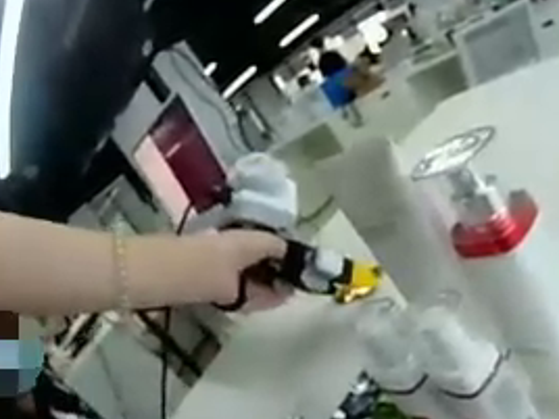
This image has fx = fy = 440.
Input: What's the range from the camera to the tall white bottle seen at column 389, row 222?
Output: 217 mm, roughly.
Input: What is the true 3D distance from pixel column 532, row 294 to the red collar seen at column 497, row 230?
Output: Somewhere around 37 mm.
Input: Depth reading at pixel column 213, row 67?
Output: Roughly 5505 mm from the viewpoint.
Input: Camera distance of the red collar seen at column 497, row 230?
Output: About 174 mm from the camera.
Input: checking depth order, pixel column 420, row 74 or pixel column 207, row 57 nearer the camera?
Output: Pixel column 420, row 74, it seems.
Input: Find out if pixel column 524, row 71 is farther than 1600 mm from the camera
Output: no
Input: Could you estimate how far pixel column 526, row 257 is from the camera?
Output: It's about 170 mm away.
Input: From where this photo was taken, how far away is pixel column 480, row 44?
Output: Estimated at 1664 mm.
